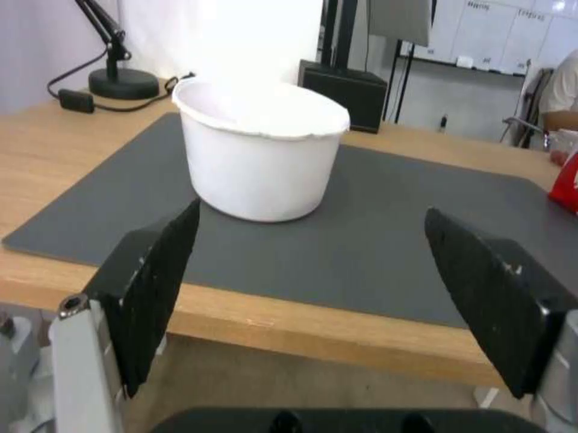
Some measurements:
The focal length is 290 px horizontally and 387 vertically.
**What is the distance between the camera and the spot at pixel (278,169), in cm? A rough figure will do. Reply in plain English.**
Depth: 33 cm.

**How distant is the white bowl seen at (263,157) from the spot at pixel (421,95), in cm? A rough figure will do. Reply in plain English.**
~312 cm

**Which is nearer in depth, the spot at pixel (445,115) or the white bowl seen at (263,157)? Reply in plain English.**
The white bowl seen at (263,157) is closer to the camera.

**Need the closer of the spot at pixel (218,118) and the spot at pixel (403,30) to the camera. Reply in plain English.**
The spot at pixel (218,118) is closest.

